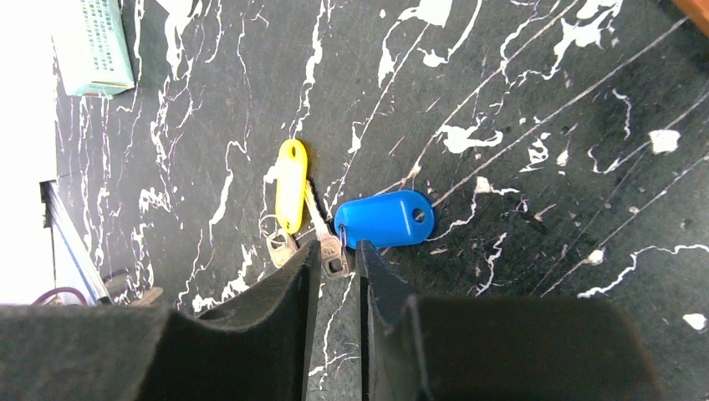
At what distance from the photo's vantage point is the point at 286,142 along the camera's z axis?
181mm

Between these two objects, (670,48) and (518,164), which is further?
(518,164)

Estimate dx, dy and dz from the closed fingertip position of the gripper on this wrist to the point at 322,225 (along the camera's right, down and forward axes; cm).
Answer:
(-0.8, -0.8, 2.6)

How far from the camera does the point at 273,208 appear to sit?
20.1cm

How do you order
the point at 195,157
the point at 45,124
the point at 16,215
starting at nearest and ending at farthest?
the point at 195,157 → the point at 45,124 → the point at 16,215

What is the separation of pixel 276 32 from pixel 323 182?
76 millimetres

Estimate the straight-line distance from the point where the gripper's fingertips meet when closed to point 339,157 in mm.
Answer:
41

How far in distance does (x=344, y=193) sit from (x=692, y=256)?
119mm

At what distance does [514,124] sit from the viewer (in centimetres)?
11.5

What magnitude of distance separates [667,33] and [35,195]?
71.0 centimetres

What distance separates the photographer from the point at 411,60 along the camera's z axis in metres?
0.133

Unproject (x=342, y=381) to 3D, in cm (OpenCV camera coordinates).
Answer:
(-0.7, 9.5, 19.3)

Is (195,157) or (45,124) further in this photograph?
(45,124)

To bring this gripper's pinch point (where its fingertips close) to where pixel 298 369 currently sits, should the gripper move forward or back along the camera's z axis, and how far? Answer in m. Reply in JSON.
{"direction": "back", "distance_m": 0.049}

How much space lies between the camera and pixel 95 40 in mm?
264

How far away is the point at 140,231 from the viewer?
0.339m

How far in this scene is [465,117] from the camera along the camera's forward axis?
4.88 inches

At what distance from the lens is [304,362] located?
11.4 centimetres

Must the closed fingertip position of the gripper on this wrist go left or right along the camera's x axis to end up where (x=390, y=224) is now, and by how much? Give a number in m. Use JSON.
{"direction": "right", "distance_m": 0.022}

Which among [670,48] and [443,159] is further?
[443,159]

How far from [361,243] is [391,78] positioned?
0.064 metres

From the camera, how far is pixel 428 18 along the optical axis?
0.126 metres

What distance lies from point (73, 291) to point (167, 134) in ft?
1.337

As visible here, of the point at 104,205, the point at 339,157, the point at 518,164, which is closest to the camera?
the point at 518,164

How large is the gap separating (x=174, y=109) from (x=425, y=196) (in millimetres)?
201

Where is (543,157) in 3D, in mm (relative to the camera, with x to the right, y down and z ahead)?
(58, -14, 111)

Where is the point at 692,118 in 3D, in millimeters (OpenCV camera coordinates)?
(83, -21, 88)
